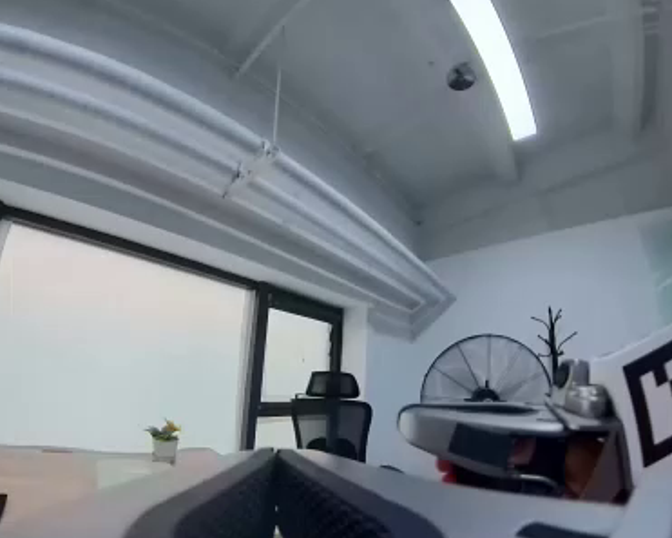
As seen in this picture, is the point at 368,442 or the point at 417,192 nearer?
the point at 368,442

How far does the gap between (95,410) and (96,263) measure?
808 mm

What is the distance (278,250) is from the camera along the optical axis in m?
1.75

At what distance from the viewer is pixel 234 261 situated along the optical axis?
5.121 feet

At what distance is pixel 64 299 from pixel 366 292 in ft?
7.28

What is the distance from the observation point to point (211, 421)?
4.630 ft

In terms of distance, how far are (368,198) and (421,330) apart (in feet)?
4.99

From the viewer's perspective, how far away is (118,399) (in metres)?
1.04

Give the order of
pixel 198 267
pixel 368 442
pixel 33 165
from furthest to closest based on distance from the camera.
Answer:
pixel 368 442 → pixel 198 267 → pixel 33 165

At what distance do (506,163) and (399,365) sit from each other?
2385mm

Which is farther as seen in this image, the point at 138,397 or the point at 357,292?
the point at 357,292

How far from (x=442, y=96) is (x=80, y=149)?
2514 mm

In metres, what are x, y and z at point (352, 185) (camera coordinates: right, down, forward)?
(0.160, -0.762, 2.545)

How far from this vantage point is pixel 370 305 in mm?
2471

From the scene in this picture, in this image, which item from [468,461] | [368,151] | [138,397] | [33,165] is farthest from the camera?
[368,151]

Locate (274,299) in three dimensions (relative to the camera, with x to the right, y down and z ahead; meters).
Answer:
(-0.446, 0.222, 1.959)

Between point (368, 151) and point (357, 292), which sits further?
point (368, 151)

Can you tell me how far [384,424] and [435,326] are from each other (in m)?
1.18

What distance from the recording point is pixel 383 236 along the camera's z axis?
1793 mm

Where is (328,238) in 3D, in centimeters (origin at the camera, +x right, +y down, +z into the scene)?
(-4.4, -19.8, 177.6)

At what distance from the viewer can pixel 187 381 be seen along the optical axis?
137.5cm

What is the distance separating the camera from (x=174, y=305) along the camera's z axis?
1.45 metres

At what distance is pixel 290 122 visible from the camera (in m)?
2.07
